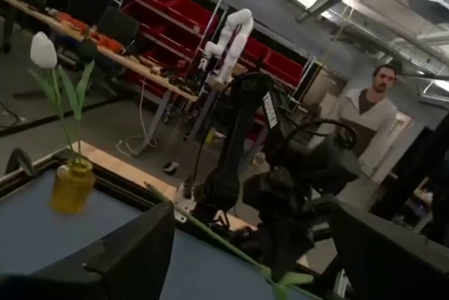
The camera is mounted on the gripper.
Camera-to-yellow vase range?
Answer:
Roughly 21.8 inches.
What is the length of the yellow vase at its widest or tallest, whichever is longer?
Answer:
I'd put the yellow vase at 4.2 inches.
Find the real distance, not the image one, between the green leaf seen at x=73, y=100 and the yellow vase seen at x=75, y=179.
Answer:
It's about 5.9 inches.
